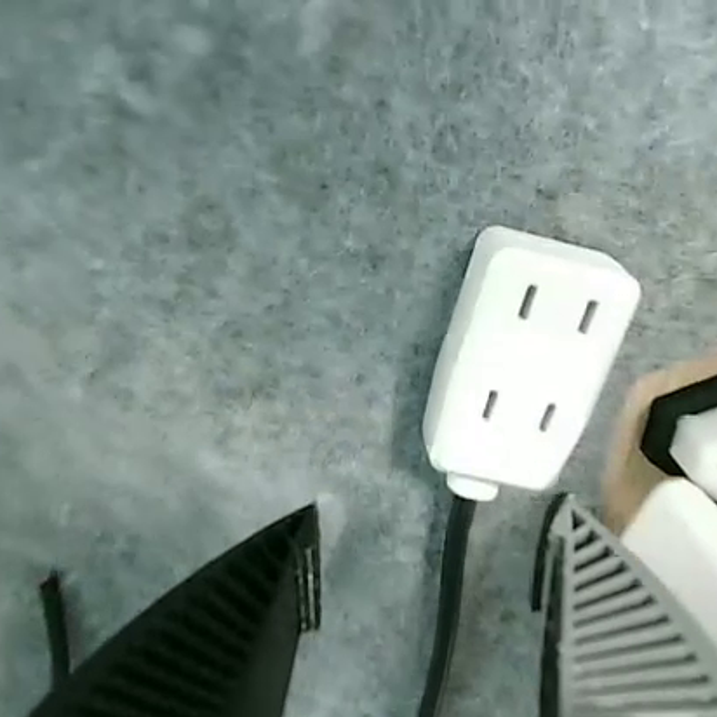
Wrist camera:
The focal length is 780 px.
Q: Quick check: is the white outlet block at <529, 361> too wide for fingers that open to 20 mm?
A: yes
Q: Toward which side of the image, left or right, must the white outlet block at <529, 361> move to be horizontally centred?
A: left
